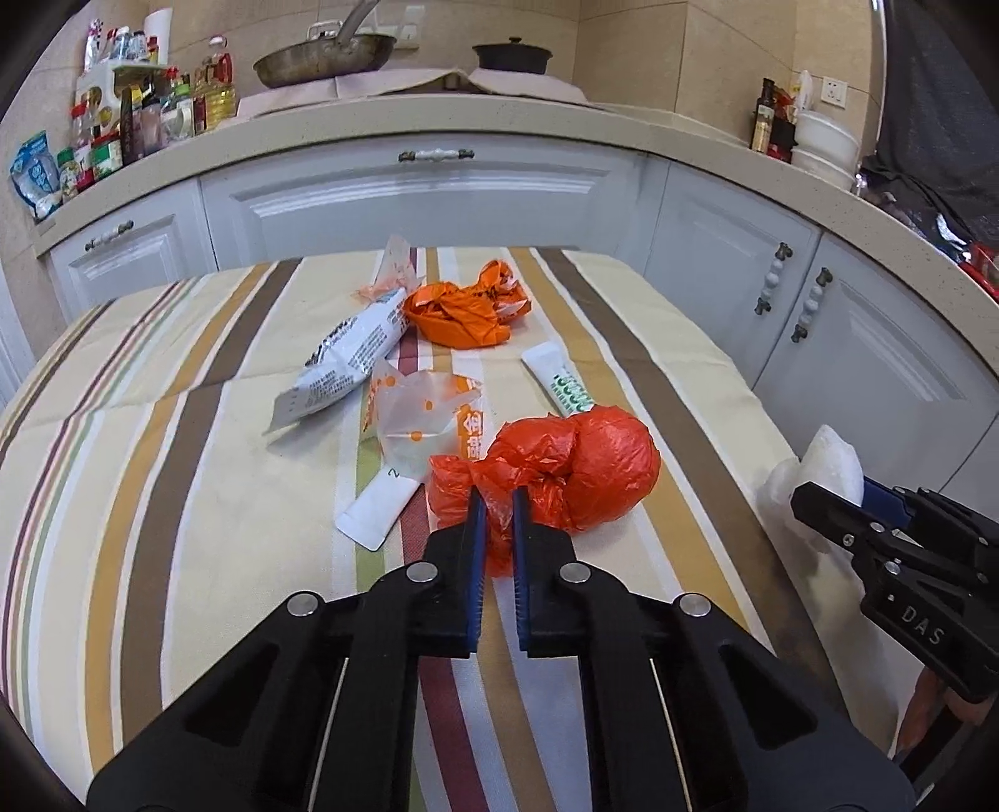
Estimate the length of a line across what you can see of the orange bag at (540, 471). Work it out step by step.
Actual size ≈ 4.6 cm
Edges: (515, 421), (570, 531)
Apparent size = sqrt((570 - 515)^2 + (531 - 421)^2) = 123 px
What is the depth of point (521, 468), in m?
0.127
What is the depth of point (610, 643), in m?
0.058
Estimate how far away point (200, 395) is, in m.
0.196
